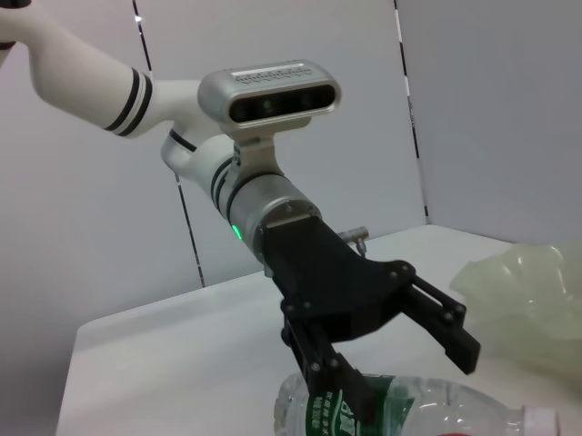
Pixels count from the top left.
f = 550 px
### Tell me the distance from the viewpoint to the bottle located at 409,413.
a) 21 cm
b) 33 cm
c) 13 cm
b) 33 cm

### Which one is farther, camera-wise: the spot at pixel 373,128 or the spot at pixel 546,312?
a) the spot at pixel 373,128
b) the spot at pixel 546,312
a) the spot at pixel 373,128

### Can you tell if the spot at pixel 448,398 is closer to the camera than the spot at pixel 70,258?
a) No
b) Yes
b) Yes

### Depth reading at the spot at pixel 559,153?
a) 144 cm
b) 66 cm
b) 66 cm

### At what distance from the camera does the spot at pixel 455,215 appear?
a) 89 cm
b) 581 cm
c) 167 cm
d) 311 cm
a) 89 cm

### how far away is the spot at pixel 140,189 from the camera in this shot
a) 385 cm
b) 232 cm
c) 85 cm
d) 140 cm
c) 85 cm

